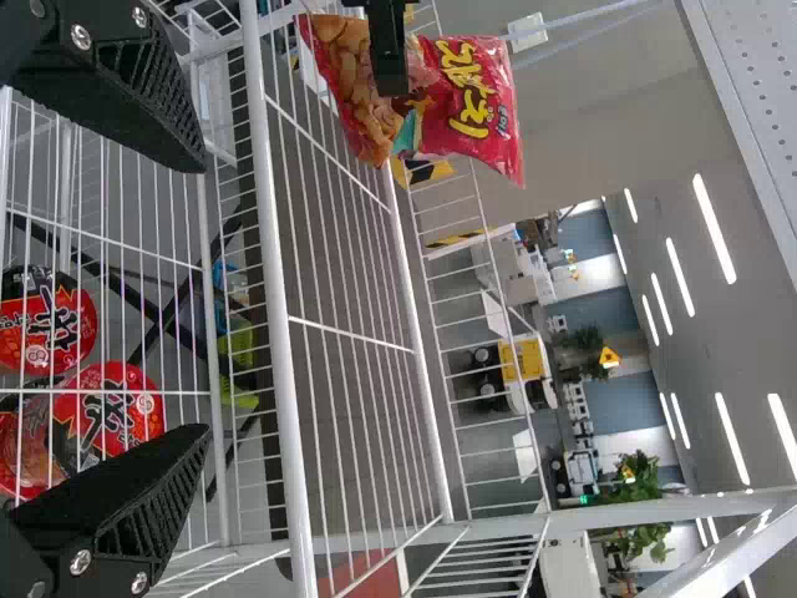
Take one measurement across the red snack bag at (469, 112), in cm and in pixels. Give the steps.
True size ≈ 9.5 cm
Edges: (424, 112), (516, 112)
Apparent size = 516 − 424 = 92 px
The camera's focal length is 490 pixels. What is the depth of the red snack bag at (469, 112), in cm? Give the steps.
Distance from the camera = focal length × true size ÷ apparent size = 490 × 9.5 ÷ 92 = 50.6 cm
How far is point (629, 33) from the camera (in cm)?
153.3
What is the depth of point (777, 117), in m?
0.444
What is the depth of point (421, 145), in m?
0.498
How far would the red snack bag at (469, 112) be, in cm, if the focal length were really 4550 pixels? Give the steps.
Distance from the camera = focal length × true size ÷ apparent size = 4550 × 9.5 ÷ 92 = 469.8 cm
